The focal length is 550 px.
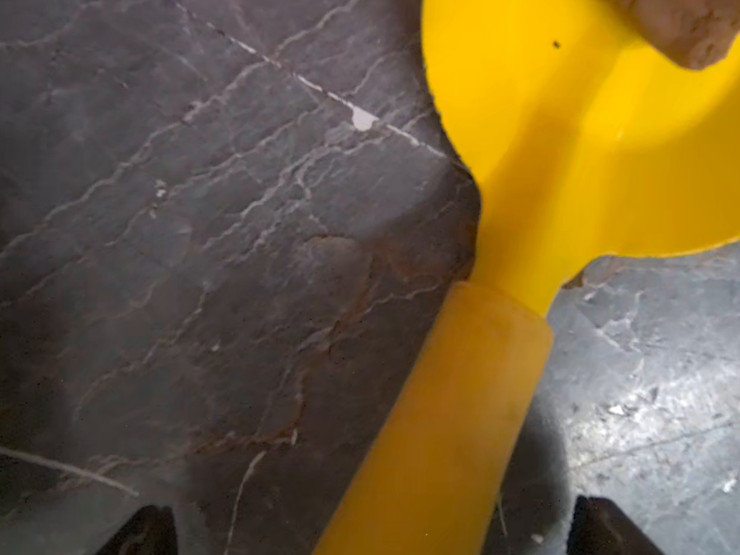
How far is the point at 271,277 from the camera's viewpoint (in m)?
0.099

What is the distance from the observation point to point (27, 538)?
10.7cm

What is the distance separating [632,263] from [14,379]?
0.369ft

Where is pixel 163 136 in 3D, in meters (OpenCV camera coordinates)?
(-0.036, -0.023, 0.095)

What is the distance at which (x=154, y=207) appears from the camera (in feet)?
0.318

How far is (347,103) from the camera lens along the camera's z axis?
0.308 feet

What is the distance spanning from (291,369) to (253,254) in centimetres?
2.1

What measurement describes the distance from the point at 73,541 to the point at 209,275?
54 millimetres

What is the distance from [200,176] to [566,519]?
8.9 centimetres

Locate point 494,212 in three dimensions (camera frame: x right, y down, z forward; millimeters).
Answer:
(20, -10, 89)

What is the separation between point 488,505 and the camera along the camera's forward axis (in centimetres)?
7.7

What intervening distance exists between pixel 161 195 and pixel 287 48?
0.107 ft

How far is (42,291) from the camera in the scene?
0.100 metres

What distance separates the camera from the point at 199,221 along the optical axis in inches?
3.83

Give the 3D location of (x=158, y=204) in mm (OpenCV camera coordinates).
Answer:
(-37, -12, 97)

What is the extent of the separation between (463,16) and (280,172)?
39 mm

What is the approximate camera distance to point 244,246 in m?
0.098

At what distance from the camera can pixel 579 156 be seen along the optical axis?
91mm
